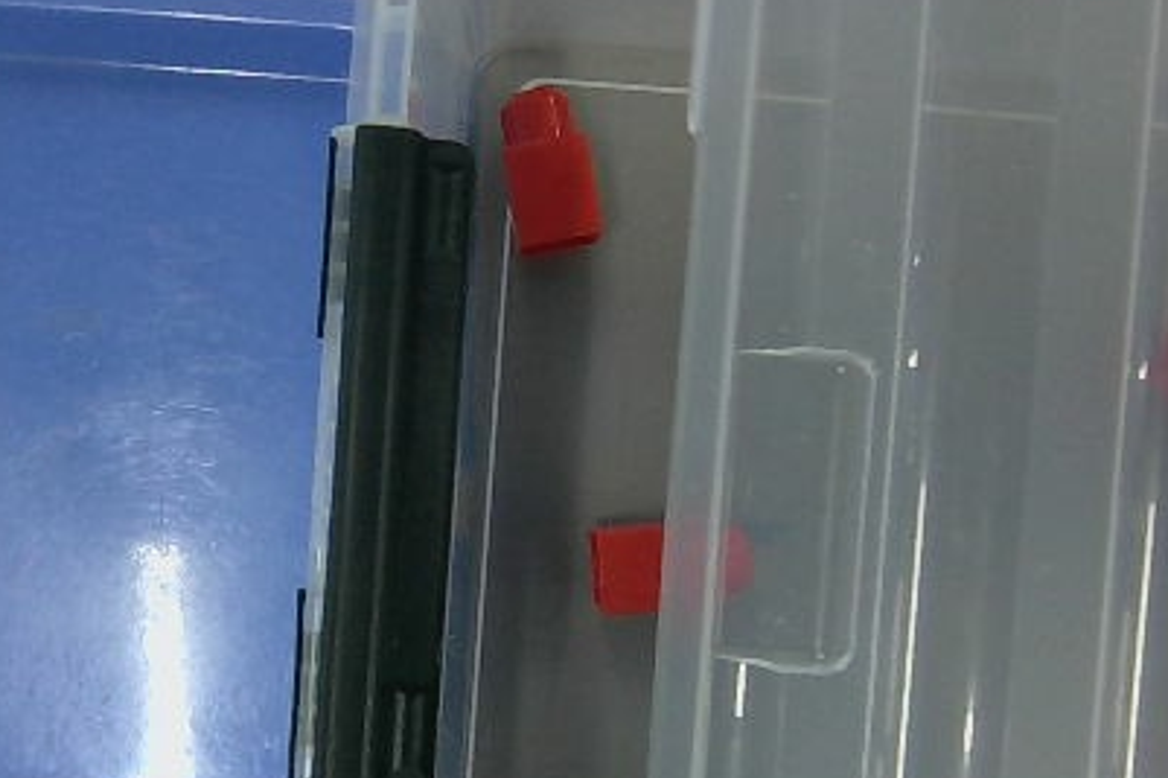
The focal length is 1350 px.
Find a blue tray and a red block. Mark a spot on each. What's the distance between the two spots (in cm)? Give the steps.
Blue tray: pixel (18, 202), depth ≈ 52.0 cm
Red block: pixel (554, 202), depth ≈ 48.9 cm
Difference across the image ≈ 20.5 cm
Depth difference = 52.0 - 48.9 = 3.1 cm
Distance = √(difference across the image² + depth difference²) = √(20.5² + 3.1²) = 20.7 cm
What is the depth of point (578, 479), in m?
0.523
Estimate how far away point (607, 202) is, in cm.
52.0
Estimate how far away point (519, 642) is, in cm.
52.3
